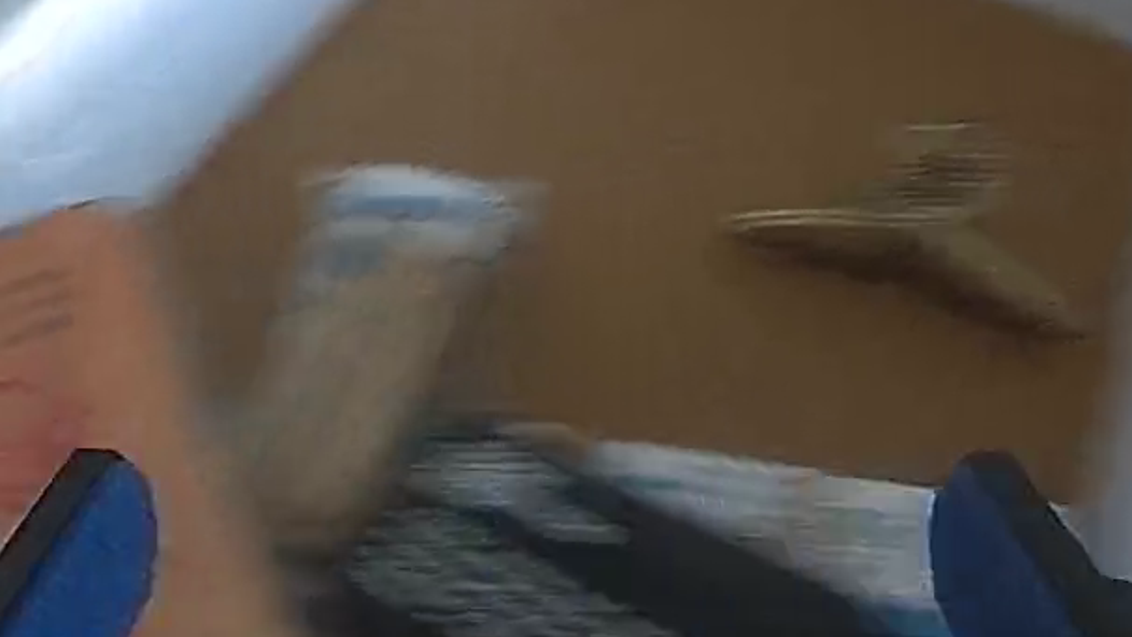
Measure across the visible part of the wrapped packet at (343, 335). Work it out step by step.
Real span: about 5.0 cm
Opposite edges: (281, 303), (443, 388)
Span in pixels = sqrt((443 - 281)^2 + (388 - 303)^2) = 183 px
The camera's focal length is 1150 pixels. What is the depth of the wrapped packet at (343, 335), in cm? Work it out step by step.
Distance = focal length * real span / span in pixels = 1150 * 5.0 / 183 = 31.4 cm
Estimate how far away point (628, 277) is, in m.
0.334
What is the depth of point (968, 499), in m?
0.097
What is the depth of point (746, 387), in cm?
30.6
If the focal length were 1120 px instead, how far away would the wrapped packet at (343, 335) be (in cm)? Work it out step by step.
Distance = focal length * real span / span in pixels = 1120 * 5.0 / 183 = 30.6 cm
